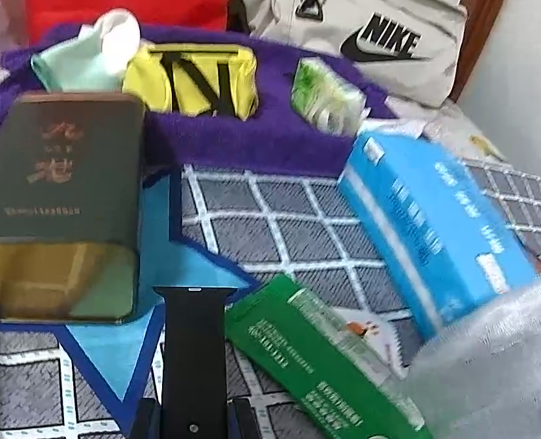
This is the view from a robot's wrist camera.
Query: Is it the point at (x=352, y=8) or the black strap @ (x=187, y=430) that's closer to the camera?
Result: the black strap @ (x=187, y=430)
Query: Given the point at (x=16, y=391) and the point at (x=161, y=317), return the one farther from the camera.
Result: the point at (x=161, y=317)
Query: How far does the point at (x=528, y=353) lie from the point of view of this shot?
Result: about 135 mm
Query: Give an estimate of the distance between the black strap @ (x=187, y=430) and the point at (x=91, y=363).
Result: about 80 mm
Query: How much further from the lens than the point at (x=130, y=152) is the point at (x=457, y=116)?
Result: about 409 mm
Query: Distance of the point at (x=91, y=363) from the lens?
Result: about 159 mm
Query: Say how far the point at (x=130, y=152) is from the point at (x=161, y=317).
Result: about 82 mm
